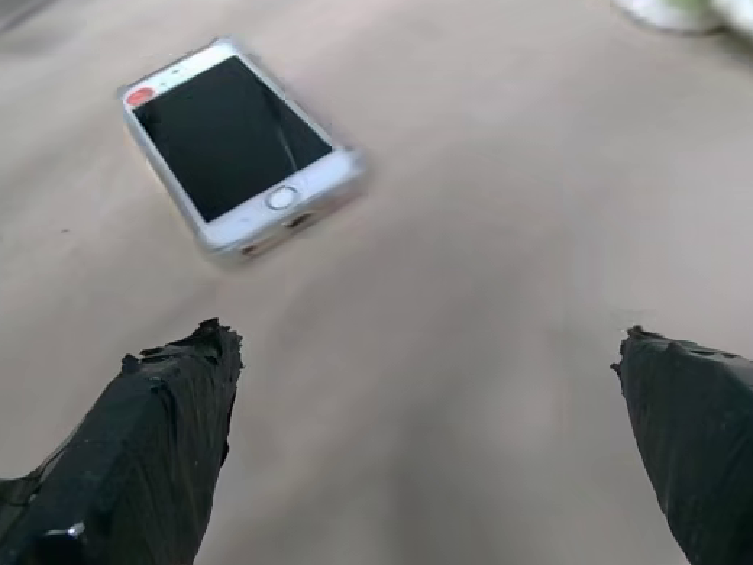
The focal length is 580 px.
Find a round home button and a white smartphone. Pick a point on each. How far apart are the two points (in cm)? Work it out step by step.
Round home button: pixel (283, 196), depth ~ 18.9 cm
White smartphone: pixel (248, 164), depth ~ 20.0 cm
Gap in the image plane ~ 1.9 cm
Depth gap = 20.0 - 18.9 = 1.1 cm
Distance = sqrt(gap in the image plane**2 + depth gap**2) = sqrt(1.9**2 + 1.1**2) = 2.2 cm
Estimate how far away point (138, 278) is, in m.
0.19
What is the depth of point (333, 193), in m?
0.19
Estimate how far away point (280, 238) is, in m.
0.18
